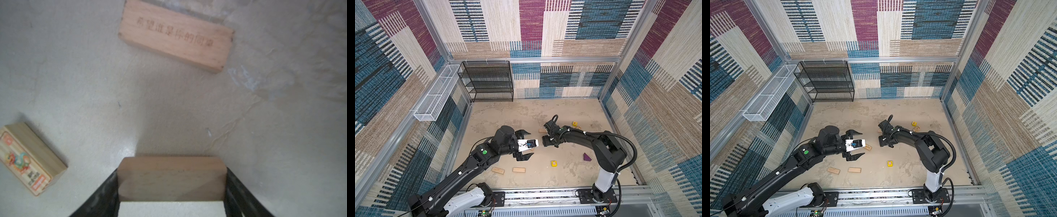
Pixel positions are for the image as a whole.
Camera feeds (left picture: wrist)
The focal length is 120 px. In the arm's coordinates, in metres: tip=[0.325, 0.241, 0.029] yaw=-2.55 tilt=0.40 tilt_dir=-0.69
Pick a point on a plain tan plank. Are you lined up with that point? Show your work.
Plain tan plank: at (171, 180)
Spot straight below the gripper: (170, 176)
Gap right in the image ≈ 0.003 m
Gap up in the image ≈ 0.006 m (measured parallel to the ground, though from here the point appears below the landing spot)
Image right, in the arm's axes = (cos(yaw), sin(yaw)) = (cos(-2.55), sin(-2.55)) = (-0.830, -0.558)
Image up, in the arm's axes = (-sin(yaw), cos(yaw)) = (0.558, -0.830)
Move = gap right × image right + gap up × image up = 0.003 × (-0.830, -0.558) + 0.006 × (0.558, -0.830) = (0.001, -0.007) m
Goal = tip + move = (0.325, 0.241) + (0.001, -0.007) = (0.326, 0.234) m
Distance to move = √(0.001² + (-0.007)²) = 0.007 m
Lined up (within 0.02 m)? 0.007 < 0.02, so yes
